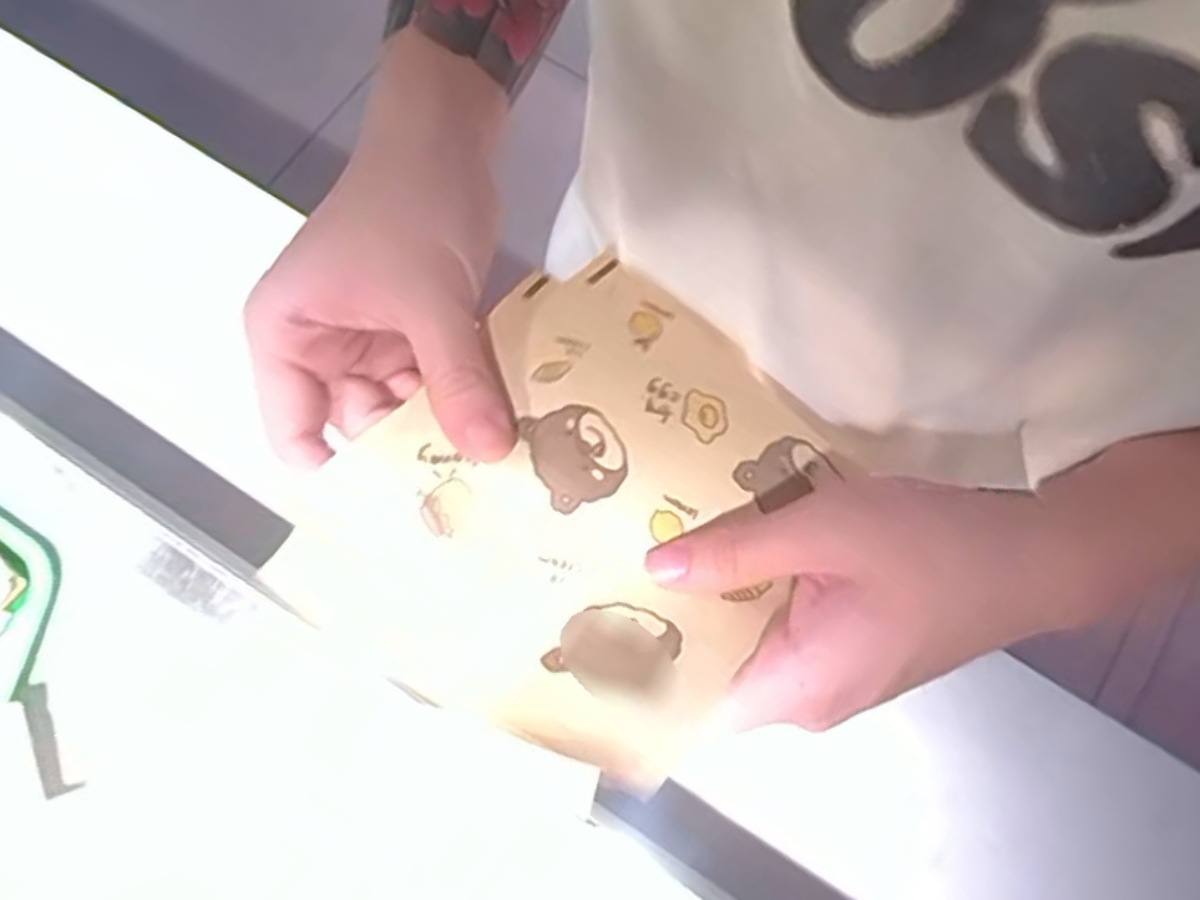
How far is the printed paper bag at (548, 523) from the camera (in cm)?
27.3
